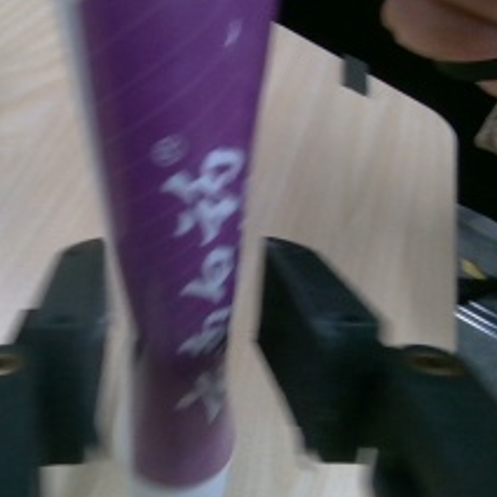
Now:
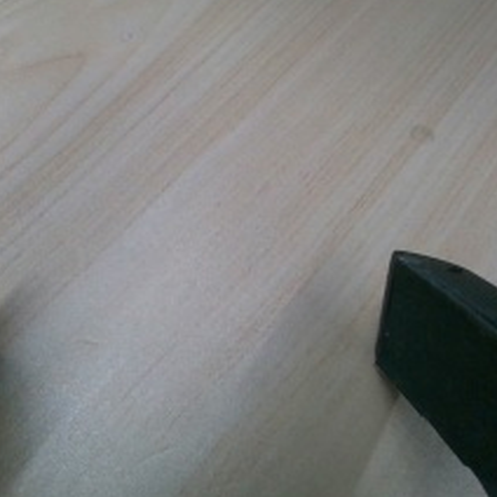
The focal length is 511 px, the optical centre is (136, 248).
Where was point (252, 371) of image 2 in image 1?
out of view
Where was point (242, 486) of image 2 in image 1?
out of view
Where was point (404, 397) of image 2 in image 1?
on the gripper
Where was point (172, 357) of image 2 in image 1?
out of view
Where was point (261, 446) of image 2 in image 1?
out of view
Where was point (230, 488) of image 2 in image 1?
out of view
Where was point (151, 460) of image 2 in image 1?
out of view
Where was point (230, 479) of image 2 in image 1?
out of view
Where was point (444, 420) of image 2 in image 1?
on the gripper
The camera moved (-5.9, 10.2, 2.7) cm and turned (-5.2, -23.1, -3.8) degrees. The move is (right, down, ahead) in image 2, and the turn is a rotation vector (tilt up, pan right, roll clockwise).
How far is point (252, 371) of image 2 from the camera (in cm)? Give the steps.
Match in image 1: out of view, so can't triangulate
Depth ~ 10.5 cm
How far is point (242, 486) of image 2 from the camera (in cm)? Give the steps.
Match in image 1: out of view, so can't triangulate
Depth ~ 9.5 cm
